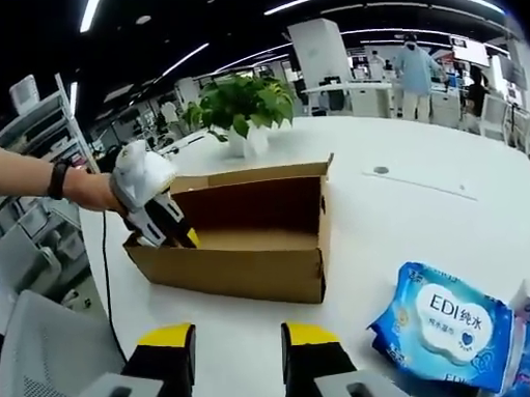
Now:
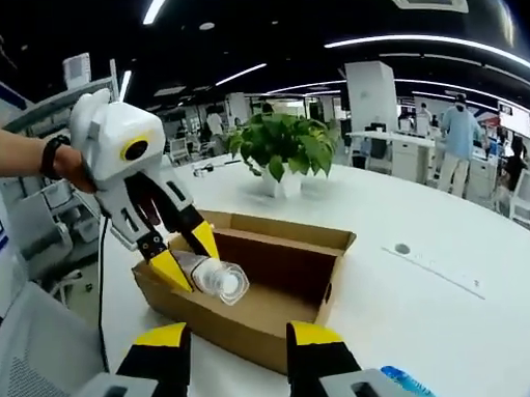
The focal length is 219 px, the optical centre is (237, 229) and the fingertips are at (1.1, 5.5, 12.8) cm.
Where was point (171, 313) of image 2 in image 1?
[172, 279]
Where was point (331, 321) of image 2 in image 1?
[332, 239]
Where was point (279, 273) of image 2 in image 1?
[268, 210]
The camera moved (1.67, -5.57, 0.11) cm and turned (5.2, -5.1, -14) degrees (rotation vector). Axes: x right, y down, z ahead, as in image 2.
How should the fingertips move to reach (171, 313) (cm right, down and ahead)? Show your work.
In image 1: (172, 279)
Lens distortion: too large to triangulate
Estimated depth: about 32.0 cm
Right of the camera: about -10.5 cm
Down from the camera: about 13.4 cm
From the fingertips = (right, down, depth) - fingertips = (-10.5, 13.4, 32.0) - (1.1, 5.5, 12.8) = (-11.6, 7.9, 19.2) cm
Between the fingers? no
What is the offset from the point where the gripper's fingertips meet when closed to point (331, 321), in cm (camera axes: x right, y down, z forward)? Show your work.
In image 1: (332, 239)
Lens distortion: too large to triangulate
Estimated depth: about 28.8 cm
Right of the camera: about 14.2 cm
Down from the camera: about 13.9 cm
From the fingertips = (right, down, depth) - fingertips = (14.2, 13.9, 28.8) - (1.1, 5.5, 12.8) = (13.1, 8.4, 16.0) cm
Between the fingers? no
